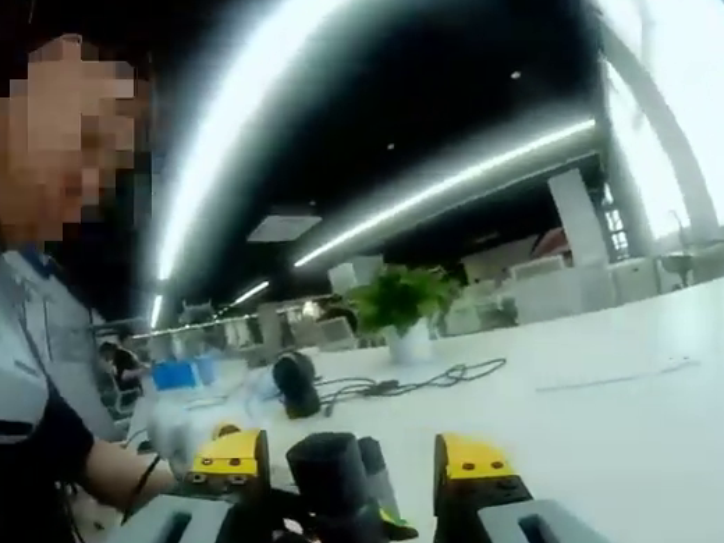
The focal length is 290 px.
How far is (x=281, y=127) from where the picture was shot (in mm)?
2427

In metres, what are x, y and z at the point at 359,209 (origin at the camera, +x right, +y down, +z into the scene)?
(-0.031, -0.938, 4.394)

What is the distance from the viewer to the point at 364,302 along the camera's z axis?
0.915 m

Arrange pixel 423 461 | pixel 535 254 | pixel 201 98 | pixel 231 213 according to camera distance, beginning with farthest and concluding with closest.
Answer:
pixel 535 254 → pixel 231 213 → pixel 201 98 → pixel 423 461

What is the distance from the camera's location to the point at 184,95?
165.7 cm

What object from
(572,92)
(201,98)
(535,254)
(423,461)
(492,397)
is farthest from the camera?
(535,254)

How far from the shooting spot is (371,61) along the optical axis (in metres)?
1.916

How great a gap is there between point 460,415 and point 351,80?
2.484 metres

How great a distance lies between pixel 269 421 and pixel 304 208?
3.685 m

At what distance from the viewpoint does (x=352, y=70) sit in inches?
77.51

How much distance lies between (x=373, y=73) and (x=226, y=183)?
195.0cm

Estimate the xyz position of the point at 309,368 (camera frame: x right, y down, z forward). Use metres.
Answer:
(-0.111, 0.205, 0.596)

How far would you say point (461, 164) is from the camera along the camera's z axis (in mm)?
3675

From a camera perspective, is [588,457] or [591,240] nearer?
[588,457]

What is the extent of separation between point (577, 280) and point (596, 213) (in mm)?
4364

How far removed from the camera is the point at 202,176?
8.540 ft

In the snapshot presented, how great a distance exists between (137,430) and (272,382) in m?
0.459

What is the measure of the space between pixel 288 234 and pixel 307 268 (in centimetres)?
127.3

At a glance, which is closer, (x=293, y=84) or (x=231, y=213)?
(x=293, y=84)

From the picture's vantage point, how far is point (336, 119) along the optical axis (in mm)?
2512

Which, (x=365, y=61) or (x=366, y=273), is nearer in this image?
(x=365, y=61)

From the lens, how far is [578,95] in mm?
2298

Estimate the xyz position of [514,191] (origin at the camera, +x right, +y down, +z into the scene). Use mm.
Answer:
(2666, -1456, 4572)
